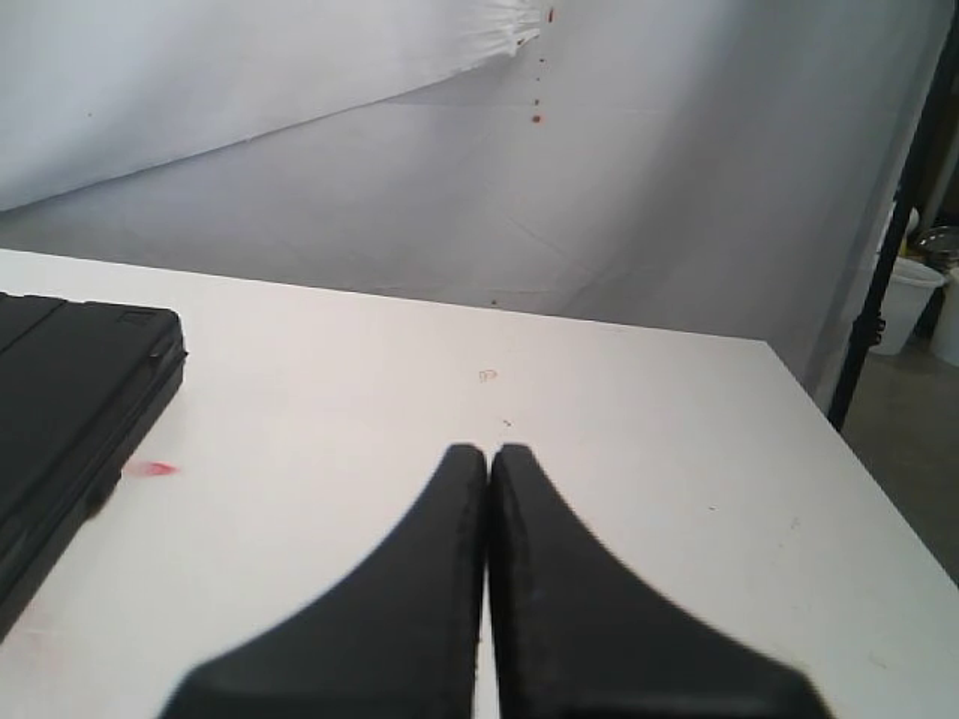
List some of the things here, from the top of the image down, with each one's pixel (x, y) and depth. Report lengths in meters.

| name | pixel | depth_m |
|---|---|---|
| white plastic sheet | [92, 90] | 0.887 |
| white plastic bucket | [910, 289] | 2.490 |
| black metal pole | [866, 328] | 0.989 |
| black case | [81, 385] | 0.399 |

